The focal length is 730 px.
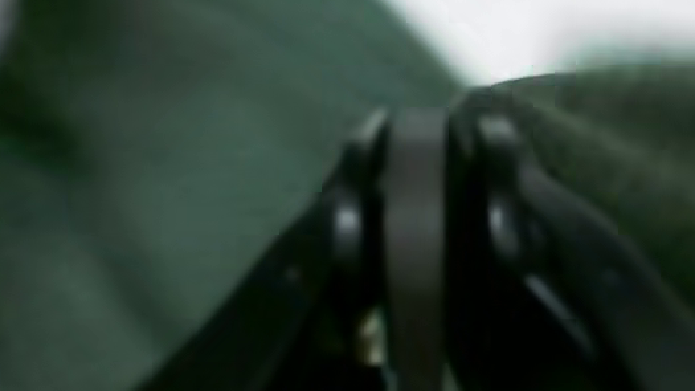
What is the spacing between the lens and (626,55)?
0.600 feet

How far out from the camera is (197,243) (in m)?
0.266

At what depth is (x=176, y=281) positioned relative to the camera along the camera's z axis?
10.56 inches

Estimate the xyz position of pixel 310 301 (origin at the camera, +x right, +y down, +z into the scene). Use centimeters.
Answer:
(-0.3, 1.1, 7.9)

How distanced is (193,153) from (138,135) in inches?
1.17

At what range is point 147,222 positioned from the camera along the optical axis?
28.0 centimetres

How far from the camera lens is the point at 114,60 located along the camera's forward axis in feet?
1.000

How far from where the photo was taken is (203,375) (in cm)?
7.0

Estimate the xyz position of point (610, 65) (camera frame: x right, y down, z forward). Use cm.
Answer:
(7.0, -3.5, 18.4)

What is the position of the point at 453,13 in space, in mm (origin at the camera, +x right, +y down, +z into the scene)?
(32, -54, 216)

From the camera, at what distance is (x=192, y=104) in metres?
0.276

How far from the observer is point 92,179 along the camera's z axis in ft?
0.981

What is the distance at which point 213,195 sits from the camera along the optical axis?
265 mm

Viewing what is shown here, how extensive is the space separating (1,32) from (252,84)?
149 millimetres
